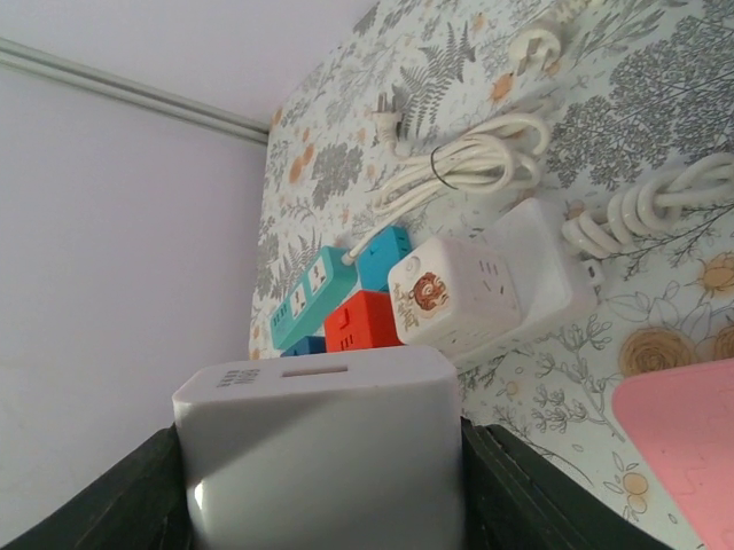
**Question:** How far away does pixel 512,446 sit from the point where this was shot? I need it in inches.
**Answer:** I'd say 3.2 in.

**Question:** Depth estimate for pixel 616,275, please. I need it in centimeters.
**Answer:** Pixel 616,275 sits about 30.2 cm away.

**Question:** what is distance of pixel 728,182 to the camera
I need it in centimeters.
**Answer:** 25.6 cm from the camera.

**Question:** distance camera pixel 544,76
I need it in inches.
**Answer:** Looks like 14.7 in.

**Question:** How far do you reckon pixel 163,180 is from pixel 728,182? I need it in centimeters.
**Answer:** approx 75.2 cm

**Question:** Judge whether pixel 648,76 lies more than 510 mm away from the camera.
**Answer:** No.

